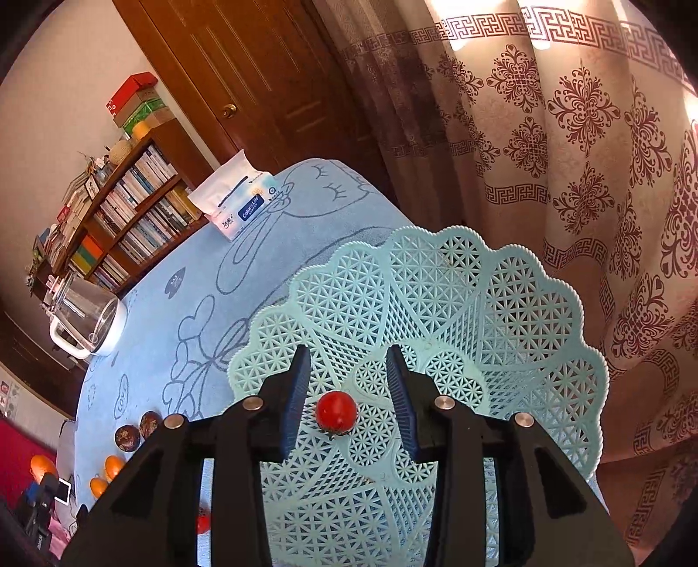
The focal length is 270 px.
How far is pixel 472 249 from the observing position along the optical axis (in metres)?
0.158

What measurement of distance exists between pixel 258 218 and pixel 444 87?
0.662 metres

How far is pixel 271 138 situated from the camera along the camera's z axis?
1.126 meters

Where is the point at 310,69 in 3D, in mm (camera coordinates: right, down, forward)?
(-158, -966, 901)

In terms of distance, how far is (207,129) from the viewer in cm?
103.0

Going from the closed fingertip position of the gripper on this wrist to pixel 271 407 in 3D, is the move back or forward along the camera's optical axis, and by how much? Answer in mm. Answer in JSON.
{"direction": "back", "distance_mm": 53}

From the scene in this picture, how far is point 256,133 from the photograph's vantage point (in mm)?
1096

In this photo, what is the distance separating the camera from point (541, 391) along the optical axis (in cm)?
11.1

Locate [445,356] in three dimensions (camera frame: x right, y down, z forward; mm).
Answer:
(66, 47, 167)

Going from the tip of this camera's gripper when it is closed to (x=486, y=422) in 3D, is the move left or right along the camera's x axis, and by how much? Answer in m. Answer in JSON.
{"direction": "right", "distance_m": 0.042}

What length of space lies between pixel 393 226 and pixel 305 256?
101 millimetres

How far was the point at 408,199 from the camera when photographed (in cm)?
102.7

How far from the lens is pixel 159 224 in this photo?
3.856 feet

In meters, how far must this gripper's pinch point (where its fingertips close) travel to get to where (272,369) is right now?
0.074

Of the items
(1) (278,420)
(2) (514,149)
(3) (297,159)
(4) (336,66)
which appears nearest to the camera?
(1) (278,420)

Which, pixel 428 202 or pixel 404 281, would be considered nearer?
pixel 404 281

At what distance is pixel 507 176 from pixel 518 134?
10.6 cm

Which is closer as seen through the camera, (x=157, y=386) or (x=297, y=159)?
(x=157, y=386)

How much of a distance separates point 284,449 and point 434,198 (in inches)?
39.87

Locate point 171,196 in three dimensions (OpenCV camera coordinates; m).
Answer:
(-0.867, -0.442, 1.071)

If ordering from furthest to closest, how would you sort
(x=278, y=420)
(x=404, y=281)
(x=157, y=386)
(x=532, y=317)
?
(x=157, y=386)
(x=404, y=281)
(x=532, y=317)
(x=278, y=420)

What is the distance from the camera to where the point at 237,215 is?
15.60 inches

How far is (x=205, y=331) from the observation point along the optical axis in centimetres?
29.2

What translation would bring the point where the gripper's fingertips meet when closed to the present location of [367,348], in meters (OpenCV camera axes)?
(0.015, 0.010, 0.065)

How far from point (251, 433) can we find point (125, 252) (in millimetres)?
1825

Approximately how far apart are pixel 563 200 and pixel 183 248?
715 millimetres

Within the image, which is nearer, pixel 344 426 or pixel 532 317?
pixel 532 317
